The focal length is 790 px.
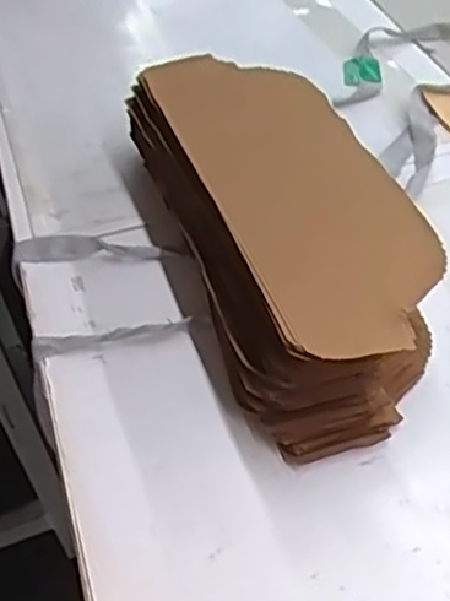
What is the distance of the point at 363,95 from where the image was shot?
901mm

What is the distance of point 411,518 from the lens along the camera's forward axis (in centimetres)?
49.3

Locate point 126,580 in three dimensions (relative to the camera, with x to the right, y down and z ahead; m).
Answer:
(-0.059, 0.169, 0.480)

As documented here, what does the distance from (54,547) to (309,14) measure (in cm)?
95.5

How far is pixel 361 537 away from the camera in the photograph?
1.595 feet

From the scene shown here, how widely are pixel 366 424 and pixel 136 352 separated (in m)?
0.195

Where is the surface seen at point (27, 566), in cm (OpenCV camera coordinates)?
(-28.8, 39.2, 119.1)

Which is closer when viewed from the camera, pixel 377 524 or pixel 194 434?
pixel 377 524

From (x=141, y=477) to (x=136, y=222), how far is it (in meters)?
0.278

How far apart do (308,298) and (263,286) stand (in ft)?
0.110

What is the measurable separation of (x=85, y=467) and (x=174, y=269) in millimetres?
199

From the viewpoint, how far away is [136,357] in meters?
0.628

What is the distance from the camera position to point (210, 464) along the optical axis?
54.3cm

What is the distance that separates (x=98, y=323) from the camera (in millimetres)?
643

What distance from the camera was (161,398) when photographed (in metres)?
0.592

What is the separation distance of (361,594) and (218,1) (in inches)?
41.83

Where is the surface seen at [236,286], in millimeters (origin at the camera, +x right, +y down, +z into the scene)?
(9, -10, 570)

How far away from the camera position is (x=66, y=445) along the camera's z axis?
56.2 centimetres

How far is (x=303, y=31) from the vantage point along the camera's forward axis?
1.390 metres

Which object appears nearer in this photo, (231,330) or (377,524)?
(377,524)
